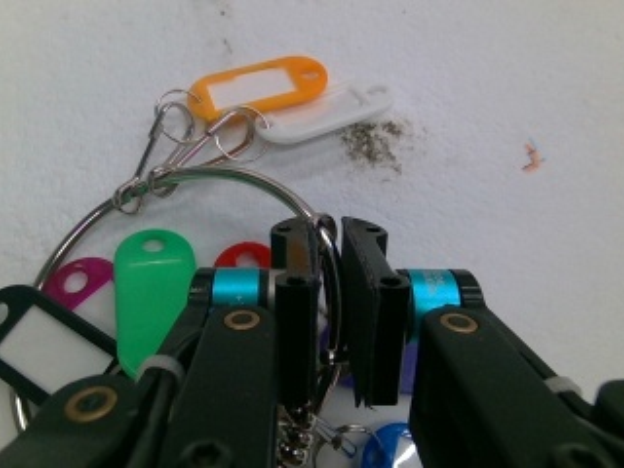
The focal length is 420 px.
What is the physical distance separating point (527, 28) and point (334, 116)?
0.091 m

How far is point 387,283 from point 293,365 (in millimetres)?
24

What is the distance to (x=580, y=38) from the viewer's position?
17.3 cm

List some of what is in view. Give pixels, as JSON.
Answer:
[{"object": "thin wire key ring", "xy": [164, 192]}]

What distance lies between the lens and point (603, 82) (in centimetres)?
16.6

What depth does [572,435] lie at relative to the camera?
50mm

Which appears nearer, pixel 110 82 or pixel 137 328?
pixel 137 328

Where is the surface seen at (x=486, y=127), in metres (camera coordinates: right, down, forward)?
(0.061, -0.038, 0.153)

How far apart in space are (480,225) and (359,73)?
0.068 m

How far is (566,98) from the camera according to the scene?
162 mm

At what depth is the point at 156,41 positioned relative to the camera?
149mm

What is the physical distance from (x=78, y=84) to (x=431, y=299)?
0.439 ft

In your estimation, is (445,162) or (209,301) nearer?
(209,301)

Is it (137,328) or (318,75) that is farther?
(318,75)

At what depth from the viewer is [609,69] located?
0.169 metres

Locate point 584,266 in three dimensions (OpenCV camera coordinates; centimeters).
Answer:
(8.6, 1.0, 14.0)

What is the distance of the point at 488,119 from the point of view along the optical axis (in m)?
0.154

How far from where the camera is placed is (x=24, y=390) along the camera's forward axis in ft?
0.340
